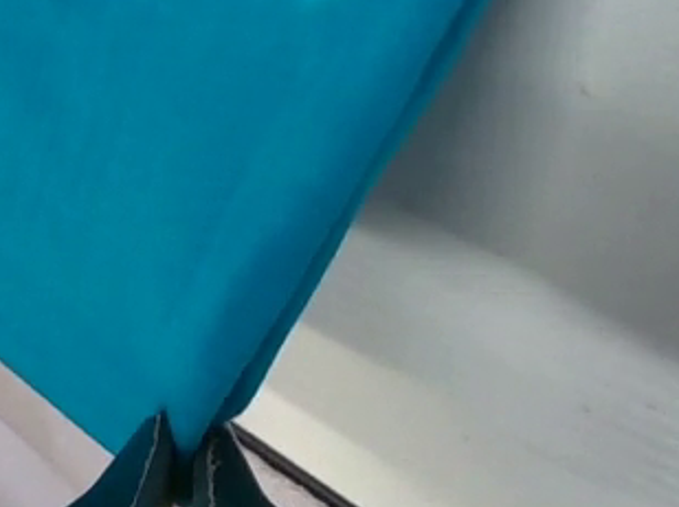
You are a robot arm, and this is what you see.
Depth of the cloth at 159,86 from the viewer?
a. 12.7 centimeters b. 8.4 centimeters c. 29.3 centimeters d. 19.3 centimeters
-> d
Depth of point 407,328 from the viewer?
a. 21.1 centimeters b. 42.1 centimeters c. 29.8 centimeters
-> a
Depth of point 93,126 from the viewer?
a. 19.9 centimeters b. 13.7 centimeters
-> a
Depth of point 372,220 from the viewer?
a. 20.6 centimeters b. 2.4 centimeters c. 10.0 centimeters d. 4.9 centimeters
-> a
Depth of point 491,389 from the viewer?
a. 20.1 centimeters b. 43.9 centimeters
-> a
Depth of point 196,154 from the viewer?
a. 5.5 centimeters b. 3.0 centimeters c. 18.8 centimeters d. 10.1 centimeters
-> c
